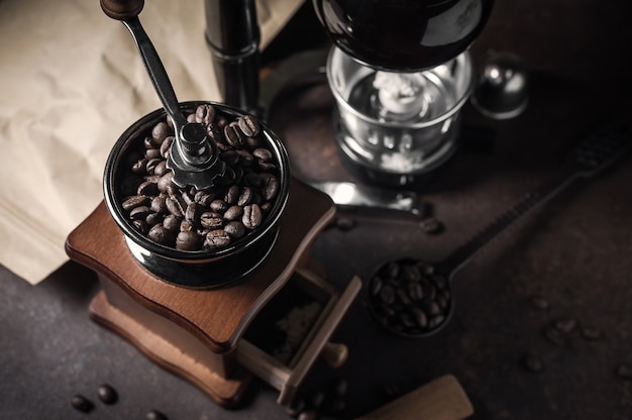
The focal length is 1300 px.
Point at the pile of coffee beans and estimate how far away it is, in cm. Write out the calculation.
Position in the image: (192, 203)
Endpoints: (123, 209), (277, 163)
Apparent span = √((277 − 123)² + (209 − 163)²) = 161 px
Physical span ≈ 8.1 cm
Depth = focal length × physical span ÷ apparent span = 1300 × 8.1 ÷ 161 = 65.4 cm
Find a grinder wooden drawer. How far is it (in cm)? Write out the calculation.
Position in the image: (296, 332)
Endpoints: (260, 378), (353, 277)
Apparent span = √((353 − 260)² + (378 − 277)²) = 137 px
Physical span ≈ 7.7 cm
Depth = focal length × physical span ÷ apparent span = 1300 × 7.7 ÷ 137 = 73.1 cm
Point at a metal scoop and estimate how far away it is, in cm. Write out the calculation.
Position in the image: (431, 283)
Endpoints: (379, 321), (629, 127)
Apparent span = √((629 − 379)² + (321 − 127)²) = 316 px
Physical span ≈ 18.6 cm
Depth = focal length × physical span ÷ apparent span = 1300 × 18.6 ÷ 316 = 76.5 cm
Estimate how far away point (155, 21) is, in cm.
84.5
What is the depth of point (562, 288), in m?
0.78
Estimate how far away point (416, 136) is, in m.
0.77
